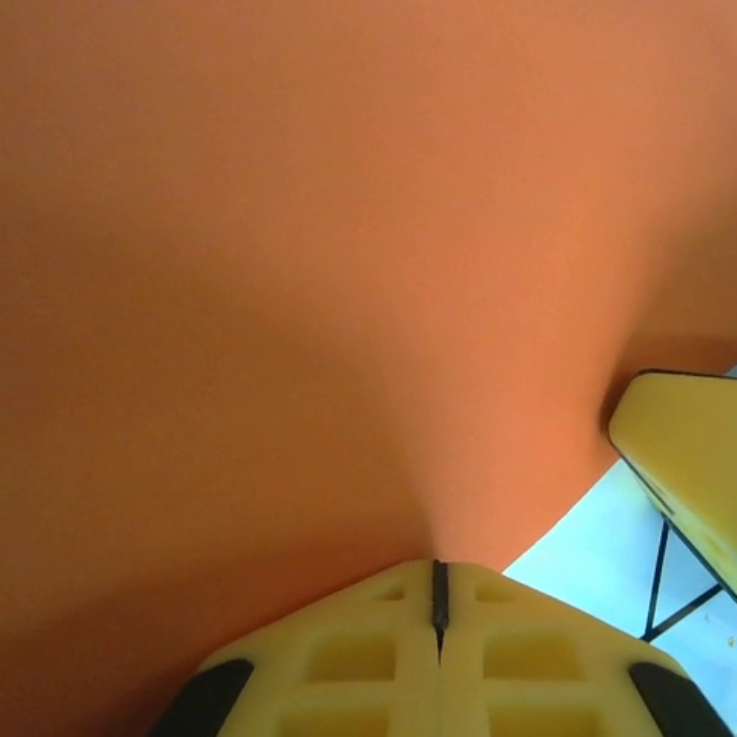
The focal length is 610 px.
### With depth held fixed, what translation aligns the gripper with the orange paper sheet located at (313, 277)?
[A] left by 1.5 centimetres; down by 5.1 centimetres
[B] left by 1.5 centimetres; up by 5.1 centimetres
B

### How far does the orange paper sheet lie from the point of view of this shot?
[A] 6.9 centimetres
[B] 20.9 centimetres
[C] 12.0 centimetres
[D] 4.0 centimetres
A

